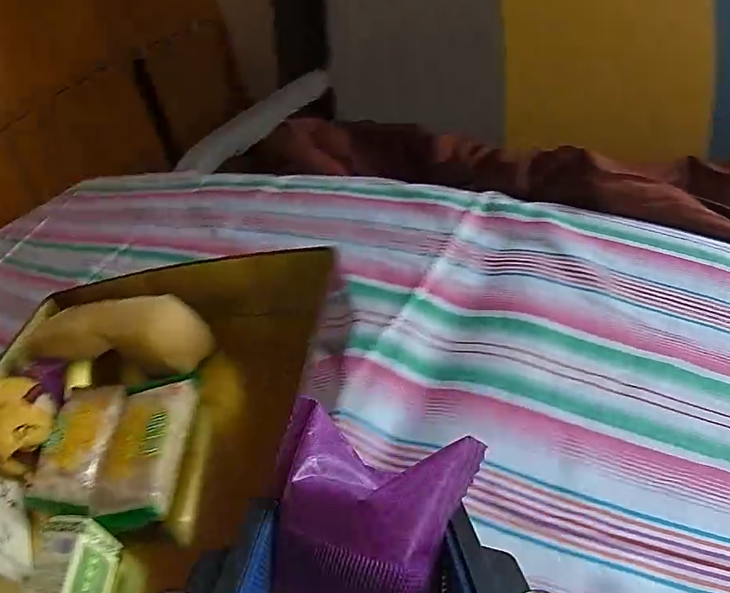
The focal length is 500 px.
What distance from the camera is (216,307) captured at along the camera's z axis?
14.05 inches

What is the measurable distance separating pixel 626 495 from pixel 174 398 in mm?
259

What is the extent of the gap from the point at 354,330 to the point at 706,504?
0.235 m

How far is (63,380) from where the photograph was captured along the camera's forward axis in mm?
315

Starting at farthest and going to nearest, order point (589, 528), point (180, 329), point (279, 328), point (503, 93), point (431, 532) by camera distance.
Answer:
point (503, 93) > point (279, 328) > point (180, 329) > point (589, 528) > point (431, 532)

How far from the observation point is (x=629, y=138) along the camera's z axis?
30.05 inches

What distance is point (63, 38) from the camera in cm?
88.0

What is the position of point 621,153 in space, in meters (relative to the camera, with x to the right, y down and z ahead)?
(0.458, -0.274, 0.785)

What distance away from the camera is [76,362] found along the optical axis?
322 millimetres

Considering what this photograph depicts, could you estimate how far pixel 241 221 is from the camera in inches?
19.09

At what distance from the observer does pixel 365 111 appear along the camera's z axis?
1.010 m

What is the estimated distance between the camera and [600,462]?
219mm

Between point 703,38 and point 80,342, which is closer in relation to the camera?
point 80,342

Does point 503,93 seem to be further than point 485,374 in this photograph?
Yes

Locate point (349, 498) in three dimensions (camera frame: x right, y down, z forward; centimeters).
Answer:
(-0.3, 4.2, 9.8)

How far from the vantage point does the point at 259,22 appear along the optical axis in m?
1.284

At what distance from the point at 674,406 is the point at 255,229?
380mm

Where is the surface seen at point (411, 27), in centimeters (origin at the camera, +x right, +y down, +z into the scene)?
(9.1, -53.2, 86.8)

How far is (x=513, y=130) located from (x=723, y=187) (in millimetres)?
487

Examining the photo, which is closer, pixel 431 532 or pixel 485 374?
pixel 431 532

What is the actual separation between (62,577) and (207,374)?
0.170 metres

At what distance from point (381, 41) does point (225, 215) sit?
0.622 meters

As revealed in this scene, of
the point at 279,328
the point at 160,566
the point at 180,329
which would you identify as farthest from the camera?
the point at 279,328
